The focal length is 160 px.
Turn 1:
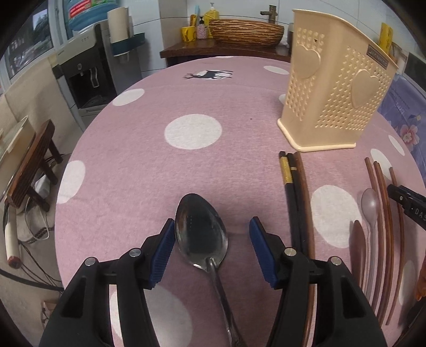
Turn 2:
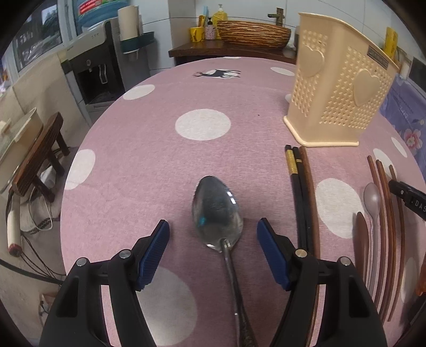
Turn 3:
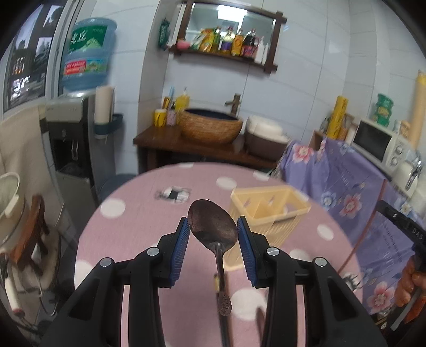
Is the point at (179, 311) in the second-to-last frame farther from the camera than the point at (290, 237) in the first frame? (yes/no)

No.

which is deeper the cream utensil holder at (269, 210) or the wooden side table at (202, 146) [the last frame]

The wooden side table.

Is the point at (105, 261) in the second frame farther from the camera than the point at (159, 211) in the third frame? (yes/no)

No.

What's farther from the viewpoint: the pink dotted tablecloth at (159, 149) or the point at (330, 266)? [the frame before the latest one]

The pink dotted tablecloth at (159, 149).

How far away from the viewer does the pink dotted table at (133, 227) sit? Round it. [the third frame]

0.33 m.

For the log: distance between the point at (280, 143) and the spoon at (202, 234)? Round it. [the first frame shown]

0.13 m.

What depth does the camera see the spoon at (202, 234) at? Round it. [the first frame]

0.11 m.

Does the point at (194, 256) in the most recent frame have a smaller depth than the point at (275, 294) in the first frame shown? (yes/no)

No.

